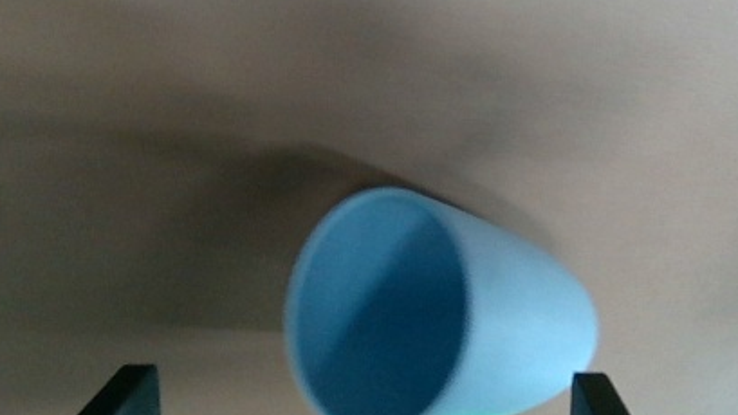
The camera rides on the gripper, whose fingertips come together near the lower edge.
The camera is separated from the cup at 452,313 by 0.288 meters.
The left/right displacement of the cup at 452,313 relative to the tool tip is 0.027 meters to the right.
